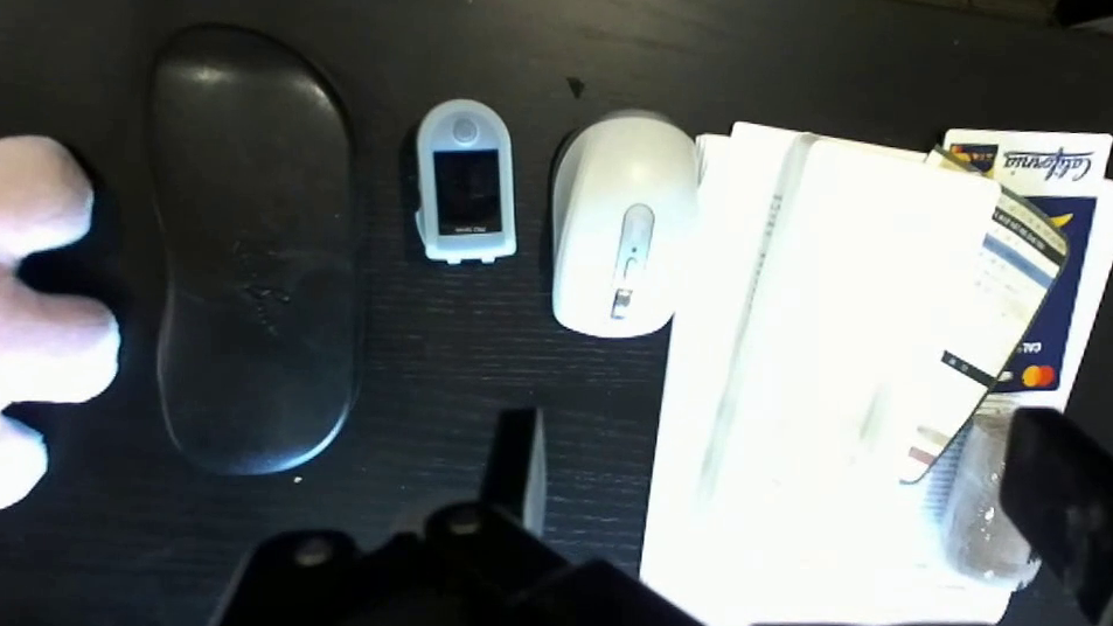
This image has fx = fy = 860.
Can I get the width of the pale computer mouse at pixel (626,168)? Reply in plain English.
The breadth of the pale computer mouse at pixel (626,168) is about 5.8 centimetres.
From the image, estimate how long the pale computer mouse at pixel (626,168) really is. Reply in plain English.
The longest measurement of the pale computer mouse at pixel (626,168) is around 9.5 centimetres.
What depth would a depth sensor at the camera report for the pale computer mouse at pixel (626,168)? Reply in plain English.
The distance from the camera to the pale computer mouse at pixel (626,168) is 34.1 centimetres.
